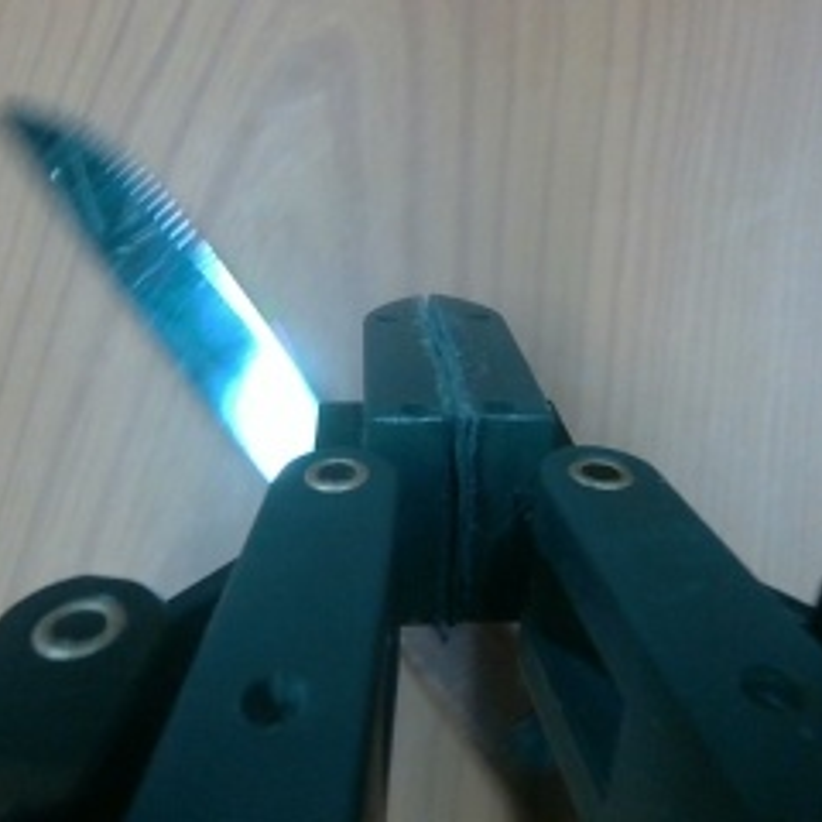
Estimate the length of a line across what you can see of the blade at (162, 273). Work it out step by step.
True size ≈ 1.6 cm
Edges: (131, 297), (206, 242)
Size in the image = sqrt((206 - 131)^2 + (297 - 242)^2) = 93 px
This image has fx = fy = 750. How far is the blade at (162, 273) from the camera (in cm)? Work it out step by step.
Distance from the camera = focal length * true size / size in the image = 750 * 1.6 / 93 = 12.9 cm
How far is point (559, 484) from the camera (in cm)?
7.6
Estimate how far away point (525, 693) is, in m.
0.10
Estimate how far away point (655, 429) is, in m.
0.10
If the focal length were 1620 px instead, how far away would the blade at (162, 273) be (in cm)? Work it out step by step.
Distance from the camera = focal length * true size / size in the image = 1620 * 1.6 / 93 = 27.9 cm
